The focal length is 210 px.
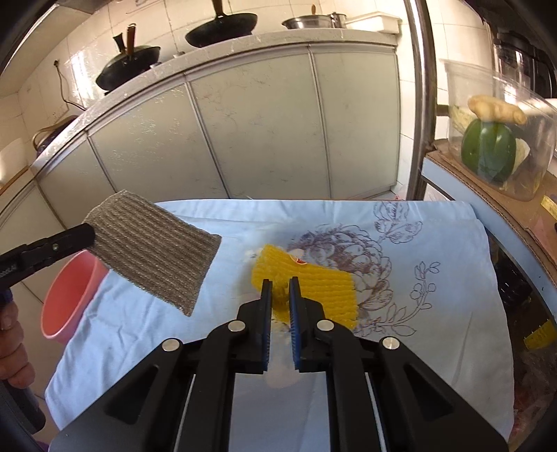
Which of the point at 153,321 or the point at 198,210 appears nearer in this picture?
the point at 153,321

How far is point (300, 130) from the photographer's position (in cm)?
67.6

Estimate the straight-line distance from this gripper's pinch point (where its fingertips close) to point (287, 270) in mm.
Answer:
18

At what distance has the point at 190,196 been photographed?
0.722 meters

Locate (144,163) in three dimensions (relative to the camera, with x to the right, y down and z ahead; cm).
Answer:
(-45.2, -22.3, 59.2)

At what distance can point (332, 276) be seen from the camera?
14.6 centimetres

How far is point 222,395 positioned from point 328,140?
80.2 centimetres

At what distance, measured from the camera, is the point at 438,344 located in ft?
0.398

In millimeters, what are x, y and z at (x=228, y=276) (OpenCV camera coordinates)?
(-55, 50, 224)

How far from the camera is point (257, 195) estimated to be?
79.6cm

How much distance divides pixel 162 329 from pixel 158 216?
4.71 inches

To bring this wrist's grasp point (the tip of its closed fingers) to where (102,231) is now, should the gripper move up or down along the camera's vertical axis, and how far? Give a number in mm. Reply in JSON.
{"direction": "up", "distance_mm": 35}

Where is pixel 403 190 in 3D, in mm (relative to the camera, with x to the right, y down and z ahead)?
(501, -159, 752)

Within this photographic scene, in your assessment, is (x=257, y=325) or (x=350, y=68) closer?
(x=257, y=325)

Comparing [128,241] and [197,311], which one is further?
[197,311]

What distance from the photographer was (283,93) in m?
0.581

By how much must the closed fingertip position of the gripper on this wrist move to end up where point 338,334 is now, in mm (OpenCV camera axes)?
(21, 3, -57)

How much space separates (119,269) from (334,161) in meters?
0.796

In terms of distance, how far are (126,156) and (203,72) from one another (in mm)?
368

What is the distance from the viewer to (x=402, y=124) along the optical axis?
0.724 m

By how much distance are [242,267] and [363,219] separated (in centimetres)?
14.6

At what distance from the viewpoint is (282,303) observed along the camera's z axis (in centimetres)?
13.0

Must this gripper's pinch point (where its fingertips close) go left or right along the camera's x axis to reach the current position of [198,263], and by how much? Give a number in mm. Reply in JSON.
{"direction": "left", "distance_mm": 75}

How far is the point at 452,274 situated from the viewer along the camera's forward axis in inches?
6.13

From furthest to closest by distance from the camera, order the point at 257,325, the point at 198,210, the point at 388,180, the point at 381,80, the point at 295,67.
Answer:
the point at 388,180, the point at 381,80, the point at 295,67, the point at 198,210, the point at 257,325

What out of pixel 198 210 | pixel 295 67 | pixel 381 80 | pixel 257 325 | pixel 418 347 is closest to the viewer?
pixel 257 325

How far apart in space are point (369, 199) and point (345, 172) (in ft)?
0.736
